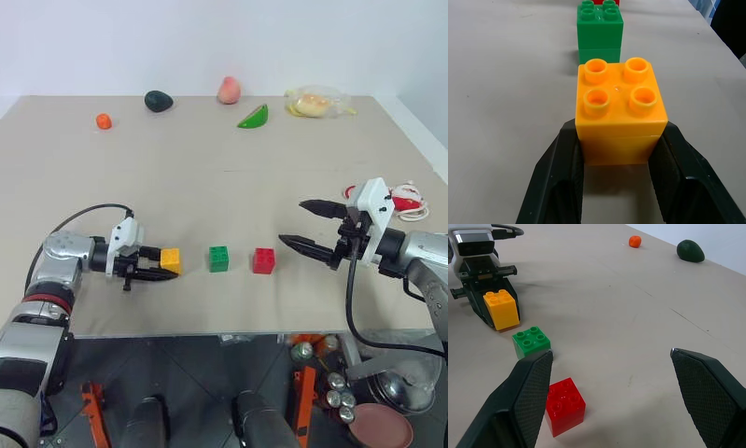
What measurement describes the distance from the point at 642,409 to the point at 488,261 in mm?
278

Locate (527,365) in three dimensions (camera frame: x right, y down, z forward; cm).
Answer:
(-2.7, 1.2, 7.2)

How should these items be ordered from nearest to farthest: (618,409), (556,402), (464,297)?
(556,402) → (618,409) → (464,297)

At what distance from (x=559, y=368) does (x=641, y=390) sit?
0.312 feet

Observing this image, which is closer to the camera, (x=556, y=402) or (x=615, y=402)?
(x=556, y=402)

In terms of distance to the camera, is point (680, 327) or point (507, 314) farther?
point (680, 327)

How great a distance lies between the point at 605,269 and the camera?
440mm

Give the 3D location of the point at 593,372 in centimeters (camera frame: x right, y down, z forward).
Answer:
(-0.1, 4.4, 21.3)

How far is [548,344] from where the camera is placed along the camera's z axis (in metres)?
0.20

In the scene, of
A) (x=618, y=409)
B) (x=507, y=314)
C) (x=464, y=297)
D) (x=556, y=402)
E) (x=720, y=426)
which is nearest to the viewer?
(x=720, y=426)

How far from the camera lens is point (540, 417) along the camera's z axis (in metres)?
0.08

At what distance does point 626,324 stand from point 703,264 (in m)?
0.44

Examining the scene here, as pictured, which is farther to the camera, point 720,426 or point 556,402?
point 556,402

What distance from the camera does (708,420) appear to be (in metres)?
0.07

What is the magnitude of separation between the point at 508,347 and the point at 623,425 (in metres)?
0.16

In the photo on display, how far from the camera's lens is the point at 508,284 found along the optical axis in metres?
0.28

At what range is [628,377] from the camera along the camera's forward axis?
0.21 m

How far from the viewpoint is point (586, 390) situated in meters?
0.20

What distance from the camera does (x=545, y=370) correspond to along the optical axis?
0.09 metres

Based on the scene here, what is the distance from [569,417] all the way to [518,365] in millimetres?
93

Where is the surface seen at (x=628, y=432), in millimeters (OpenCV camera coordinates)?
(31, 88, 166)

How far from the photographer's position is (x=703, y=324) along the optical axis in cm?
31.0

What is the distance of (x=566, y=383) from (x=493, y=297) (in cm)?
14.4
